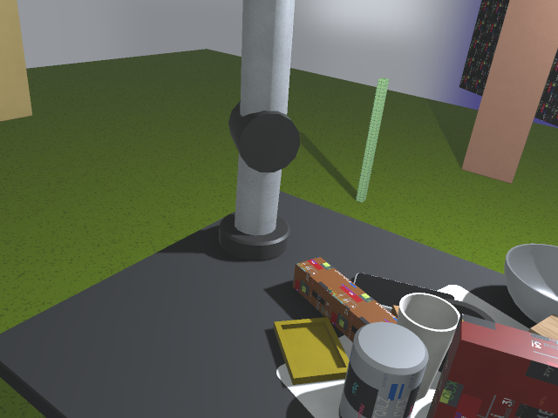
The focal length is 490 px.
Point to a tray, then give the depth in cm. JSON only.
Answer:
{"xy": [311, 350], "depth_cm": 61.7}

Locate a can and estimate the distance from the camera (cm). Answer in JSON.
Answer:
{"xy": [383, 373], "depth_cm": 45.5}

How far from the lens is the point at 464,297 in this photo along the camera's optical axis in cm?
75.8

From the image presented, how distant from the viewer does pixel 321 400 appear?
1.808 feet

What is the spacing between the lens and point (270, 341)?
0.63 meters

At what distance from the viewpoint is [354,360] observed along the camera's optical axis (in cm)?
48.1

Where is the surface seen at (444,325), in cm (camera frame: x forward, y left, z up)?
(55.7, -18.9, -13.3)

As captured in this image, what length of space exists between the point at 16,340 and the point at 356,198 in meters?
2.18

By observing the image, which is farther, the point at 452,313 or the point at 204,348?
the point at 204,348

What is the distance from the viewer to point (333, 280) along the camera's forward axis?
2.267 ft

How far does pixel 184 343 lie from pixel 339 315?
20.7 cm

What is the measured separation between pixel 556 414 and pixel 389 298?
32.9 cm

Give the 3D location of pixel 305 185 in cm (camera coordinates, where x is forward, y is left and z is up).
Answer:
(271.8, -14.9, 13.4)

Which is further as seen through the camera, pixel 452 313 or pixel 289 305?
pixel 289 305

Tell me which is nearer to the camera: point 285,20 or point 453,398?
point 453,398

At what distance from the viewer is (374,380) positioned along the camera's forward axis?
18.22 inches

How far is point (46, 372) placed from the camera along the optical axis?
55.0cm

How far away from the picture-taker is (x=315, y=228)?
35.95 inches

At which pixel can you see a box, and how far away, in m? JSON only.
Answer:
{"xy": [337, 297], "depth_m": 0.657}

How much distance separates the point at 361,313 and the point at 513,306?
28.2cm
